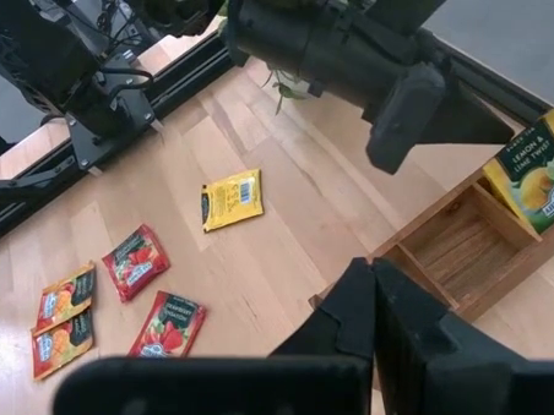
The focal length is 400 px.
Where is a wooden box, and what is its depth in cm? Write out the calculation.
Pixel: (466, 250)
Edge pixels: (473, 174), (544, 261)
Size in the image = sqrt((544 - 473)**2 + (261 - 174)**2) = 112 px
Real size ~ 8.5 cm
Depth = focal length * real size / size in the image = 400 * 8.5 / 112 = 30.4 cm
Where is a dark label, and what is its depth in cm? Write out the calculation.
Pixel: (526, 153)
Edge pixels: (505, 168), (553, 135)
Size in the image = sqrt((553 - 505)**2 + (168 - 135)**2) = 58 px
Real size ~ 4.6 cm
Depth = focal length * real size / size in the image = 400 * 4.6 / 58 = 31.7 cm
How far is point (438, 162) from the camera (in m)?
0.39
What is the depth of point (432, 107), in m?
0.21
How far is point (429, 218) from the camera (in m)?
0.32
